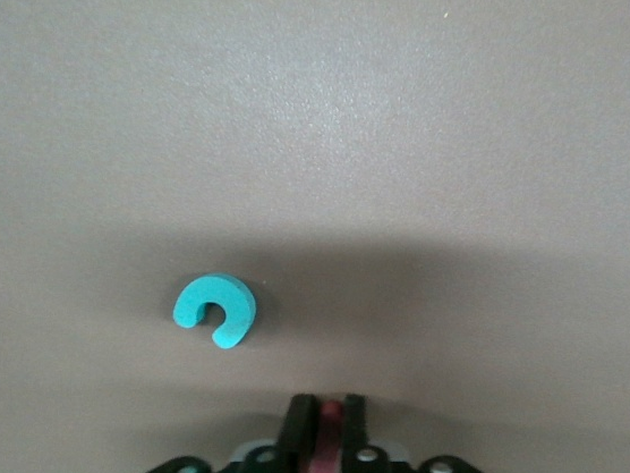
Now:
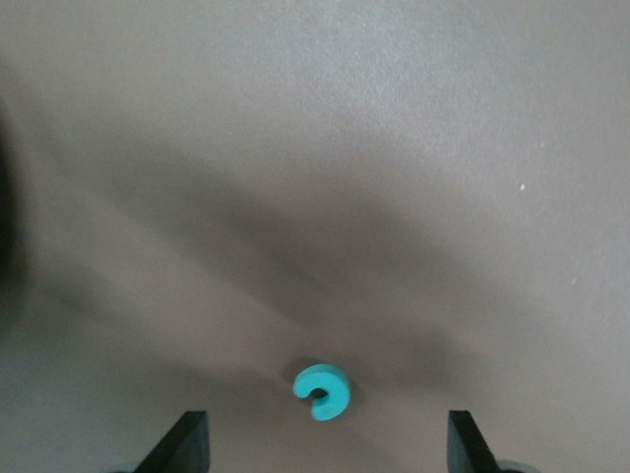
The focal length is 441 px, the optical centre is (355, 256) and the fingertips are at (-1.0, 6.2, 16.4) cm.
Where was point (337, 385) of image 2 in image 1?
[236, 295]
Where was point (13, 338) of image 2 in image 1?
out of view
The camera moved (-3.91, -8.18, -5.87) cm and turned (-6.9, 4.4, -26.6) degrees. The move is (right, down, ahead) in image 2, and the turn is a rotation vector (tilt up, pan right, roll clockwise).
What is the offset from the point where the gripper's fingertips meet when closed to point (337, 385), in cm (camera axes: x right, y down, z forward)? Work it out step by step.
Match in image 1: (236, 295)
Lens distortion: small
Without the rotation = (236, 295) rotated by (6.9, -4.4, 26.6) degrees = (207, 177)
Shift in y = 177 - 385 = -208 px
Pixels from centre = 177 - 256 = -79 px
Depth = (focal length * move down - pixels from centre * move ahead) / shift = (441 * (-8.18) - (-79) * (-5.87)) / (-208) = (-3607.38 - 463.73) / (-208) = -4071.11 / (-208) = 19.6 cm
Right of the camera = (x - centre x) * depth / focal length = (337 - 355) * 19.6 / 441 = -0.8 cm
Down from the camera = (y - centre y) * depth / focal length = (385 - 256) * 19.6 / 441 = 5.7 cm
From the fingertips = (right, down, depth) - fingertips = (-0.8, 5.7, 19.6) - (-1.0, 6.2, 16.4) = (0.2, -0.5, 3.2) cm
Would closing now pinch that exact spot? no
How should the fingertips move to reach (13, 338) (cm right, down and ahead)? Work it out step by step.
Match in image 1: out of view, so can't triangulate
Depth: about 19.5 cm
Right of the camera: about -15.4 cm
Down from the camera: about 3.7 cm
From the fingertips = (right, down, depth) - fingertips = (-15.4, 3.7, 19.5) - (-1.0, 6.2, 16.4) = (-14.4, -2.5, 3.1) cm
Would closing now pinch that exact spot? no
